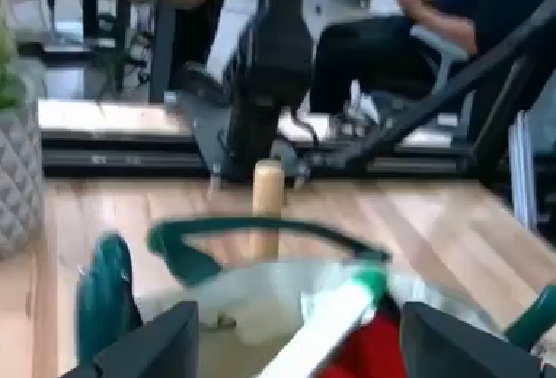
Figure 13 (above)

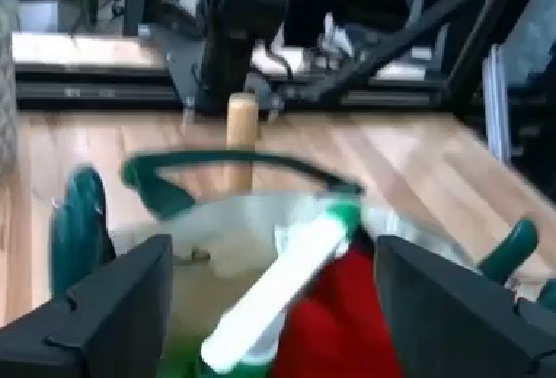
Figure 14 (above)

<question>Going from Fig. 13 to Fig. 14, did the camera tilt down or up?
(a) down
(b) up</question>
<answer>a</answer>
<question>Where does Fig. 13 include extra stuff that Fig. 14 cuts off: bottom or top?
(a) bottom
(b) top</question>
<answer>b</answer>
